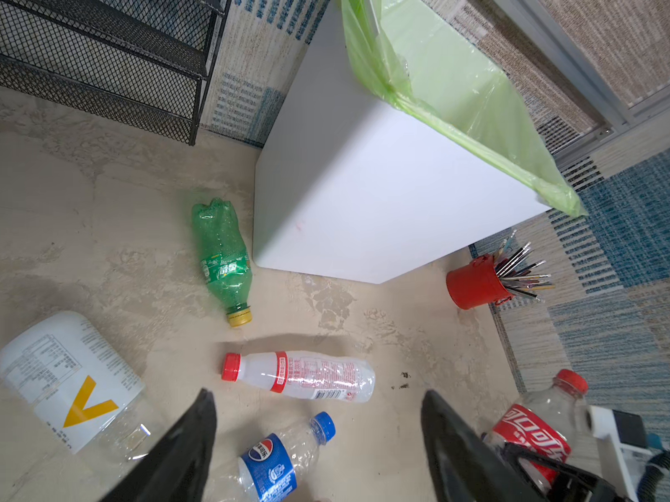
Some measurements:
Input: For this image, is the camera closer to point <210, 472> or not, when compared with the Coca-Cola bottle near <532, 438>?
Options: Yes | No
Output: Yes
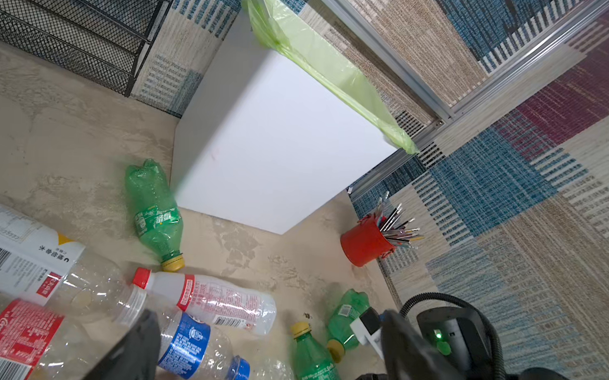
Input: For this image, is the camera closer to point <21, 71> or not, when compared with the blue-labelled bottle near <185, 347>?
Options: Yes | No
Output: No
